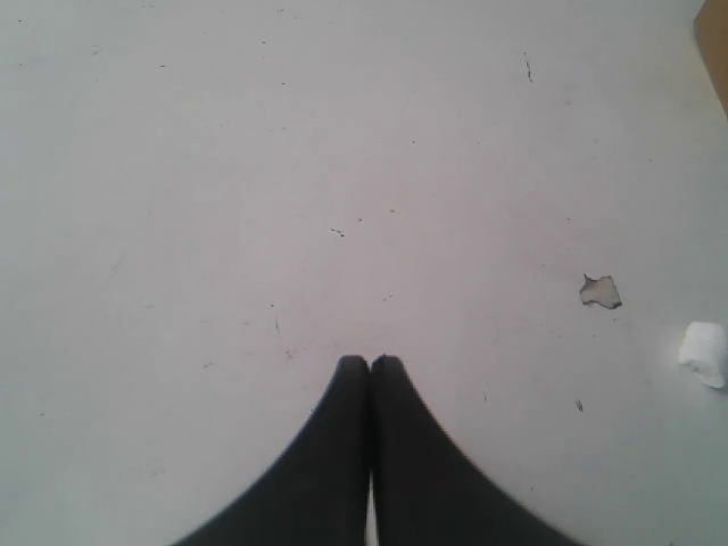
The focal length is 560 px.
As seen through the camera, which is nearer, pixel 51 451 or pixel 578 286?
pixel 51 451

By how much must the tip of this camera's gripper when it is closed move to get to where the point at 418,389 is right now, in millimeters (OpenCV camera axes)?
(23, 32, 131)

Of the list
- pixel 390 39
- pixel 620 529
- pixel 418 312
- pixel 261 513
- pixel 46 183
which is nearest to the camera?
pixel 261 513

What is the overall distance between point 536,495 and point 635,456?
0.049 metres

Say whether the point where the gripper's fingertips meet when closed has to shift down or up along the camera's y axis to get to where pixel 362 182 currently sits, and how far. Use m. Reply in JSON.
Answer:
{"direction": "up", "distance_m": 0.071}

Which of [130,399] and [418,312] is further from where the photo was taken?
[418,312]

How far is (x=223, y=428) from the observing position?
0.772 feet

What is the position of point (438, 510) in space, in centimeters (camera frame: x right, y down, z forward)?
(0.9, 3.1, 6.6)

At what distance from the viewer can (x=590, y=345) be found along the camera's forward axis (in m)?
0.272

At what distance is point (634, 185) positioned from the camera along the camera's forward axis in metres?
0.351

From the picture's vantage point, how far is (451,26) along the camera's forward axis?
0.474 metres

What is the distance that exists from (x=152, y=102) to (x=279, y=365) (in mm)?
223

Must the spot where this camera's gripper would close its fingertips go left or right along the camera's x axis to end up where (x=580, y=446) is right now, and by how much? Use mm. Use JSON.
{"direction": "right", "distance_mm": 91}

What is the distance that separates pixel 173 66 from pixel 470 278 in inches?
10.69

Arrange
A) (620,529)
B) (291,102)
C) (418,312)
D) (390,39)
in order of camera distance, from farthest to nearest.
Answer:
(390,39)
(291,102)
(418,312)
(620,529)

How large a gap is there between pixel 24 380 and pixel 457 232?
222 millimetres

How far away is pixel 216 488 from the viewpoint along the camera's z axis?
221 mm

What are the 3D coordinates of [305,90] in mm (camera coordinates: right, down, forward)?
(-41, -112, 401)

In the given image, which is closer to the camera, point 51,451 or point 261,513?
point 261,513

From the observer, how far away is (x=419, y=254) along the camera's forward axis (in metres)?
0.302

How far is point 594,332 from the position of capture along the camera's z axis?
0.910 ft

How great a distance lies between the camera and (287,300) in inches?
10.92

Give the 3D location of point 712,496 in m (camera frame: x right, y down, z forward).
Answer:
(0.142, 0.101, 0.229)

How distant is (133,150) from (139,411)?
17.4 centimetres

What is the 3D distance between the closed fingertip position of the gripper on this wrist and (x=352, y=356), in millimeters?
142

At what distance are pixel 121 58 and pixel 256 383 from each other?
0.956 ft

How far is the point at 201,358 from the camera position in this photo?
255mm
